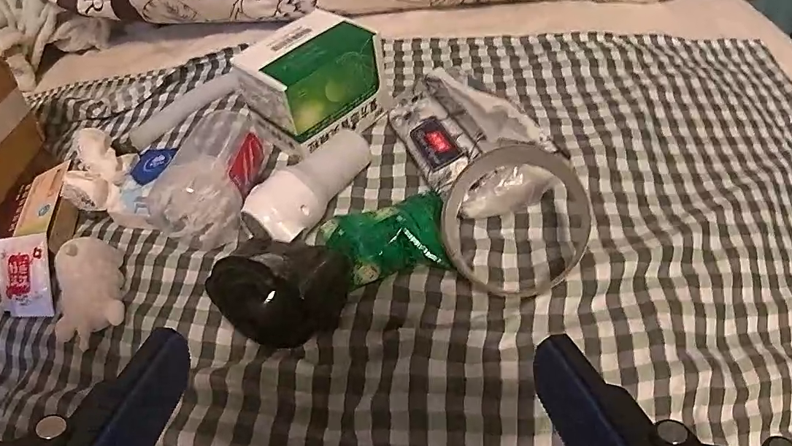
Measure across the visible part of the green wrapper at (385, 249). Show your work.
Actual size ≈ 3.9 cm
Edge pixels: (377, 210), (391, 275)
Apparent size = sqrt((391 - 377)^2 + (275 - 210)^2) = 66 px
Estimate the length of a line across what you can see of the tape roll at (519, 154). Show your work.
Actual size ≈ 8.6 cm
Edge pixels: (491, 292), (542, 149)
Apparent size = sqrt((542 - 491)^2 + (292 - 149)^2) = 152 px
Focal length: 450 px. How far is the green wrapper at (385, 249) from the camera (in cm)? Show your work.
Distance = focal length * actual size / apparent size = 450 * 3.9 / 66 = 26.6 cm
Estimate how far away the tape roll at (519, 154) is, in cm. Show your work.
Distance = focal length * actual size / apparent size = 450 * 8.6 / 152 = 25.5 cm
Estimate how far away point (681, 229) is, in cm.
23.9
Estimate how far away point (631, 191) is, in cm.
27.7
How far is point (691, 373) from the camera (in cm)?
18.0
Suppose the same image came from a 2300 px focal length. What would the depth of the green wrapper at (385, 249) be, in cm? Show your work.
Distance = focal length * actual size / apparent size = 2300 * 3.9 / 66 = 135.9 cm
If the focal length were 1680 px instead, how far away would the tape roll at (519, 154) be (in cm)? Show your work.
Distance = focal length * actual size / apparent size = 1680 * 8.6 / 152 = 95.1 cm
